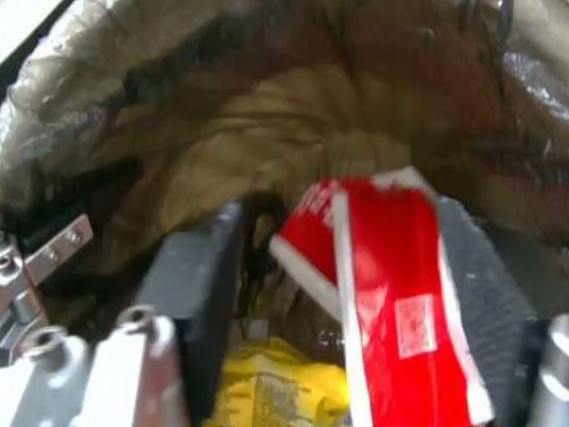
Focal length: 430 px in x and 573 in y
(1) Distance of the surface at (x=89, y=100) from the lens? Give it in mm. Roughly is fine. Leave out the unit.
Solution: 167
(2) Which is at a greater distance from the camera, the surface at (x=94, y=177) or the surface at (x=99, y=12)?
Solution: surface at (x=94, y=177)
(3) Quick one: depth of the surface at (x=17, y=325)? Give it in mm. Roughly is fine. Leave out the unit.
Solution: 154
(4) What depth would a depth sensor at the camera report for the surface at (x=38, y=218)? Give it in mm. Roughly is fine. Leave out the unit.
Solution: 167
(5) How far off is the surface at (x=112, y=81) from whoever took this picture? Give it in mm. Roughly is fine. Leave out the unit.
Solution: 170
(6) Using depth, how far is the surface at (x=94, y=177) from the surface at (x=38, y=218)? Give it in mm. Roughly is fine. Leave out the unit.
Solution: 28
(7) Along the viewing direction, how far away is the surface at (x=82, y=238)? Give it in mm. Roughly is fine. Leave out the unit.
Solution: 186
